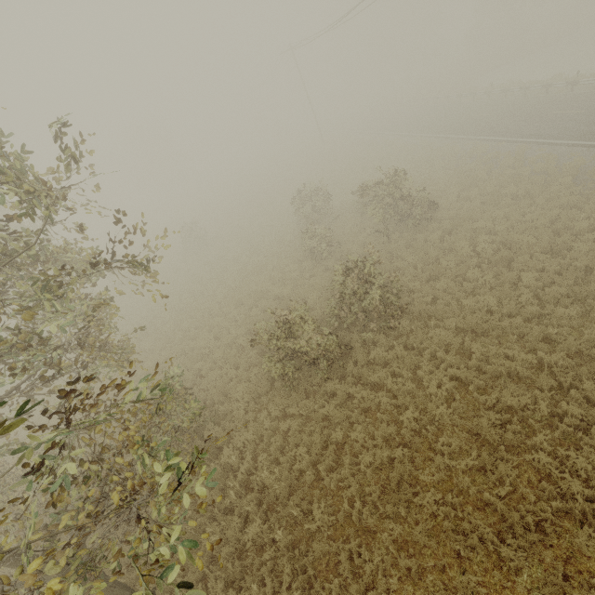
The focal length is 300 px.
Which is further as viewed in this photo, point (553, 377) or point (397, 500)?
point (553, 377)

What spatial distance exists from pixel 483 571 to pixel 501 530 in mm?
875

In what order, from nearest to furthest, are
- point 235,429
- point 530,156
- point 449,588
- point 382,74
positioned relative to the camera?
1. point 449,588
2. point 235,429
3. point 530,156
4. point 382,74

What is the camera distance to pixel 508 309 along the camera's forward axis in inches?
393

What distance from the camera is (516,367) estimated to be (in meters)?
8.24

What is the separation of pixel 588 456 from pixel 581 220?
10100mm

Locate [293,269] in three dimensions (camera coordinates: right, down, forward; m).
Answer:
(-0.25, -1.71, 17.97)

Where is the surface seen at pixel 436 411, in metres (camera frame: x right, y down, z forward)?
(3.88, 3.18, 8.30)

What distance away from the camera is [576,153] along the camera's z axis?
1577 cm

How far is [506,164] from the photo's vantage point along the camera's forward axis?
1738 centimetres

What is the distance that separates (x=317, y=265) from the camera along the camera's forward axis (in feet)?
56.4

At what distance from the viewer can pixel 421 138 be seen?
1102 inches

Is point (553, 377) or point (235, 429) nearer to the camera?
point (553, 377)

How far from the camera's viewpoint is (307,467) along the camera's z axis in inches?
347

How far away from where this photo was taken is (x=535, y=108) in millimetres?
22125

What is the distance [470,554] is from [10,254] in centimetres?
1039

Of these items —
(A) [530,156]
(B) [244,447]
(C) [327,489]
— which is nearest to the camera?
(C) [327,489]

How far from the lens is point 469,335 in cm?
998

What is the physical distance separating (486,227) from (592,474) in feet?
34.9
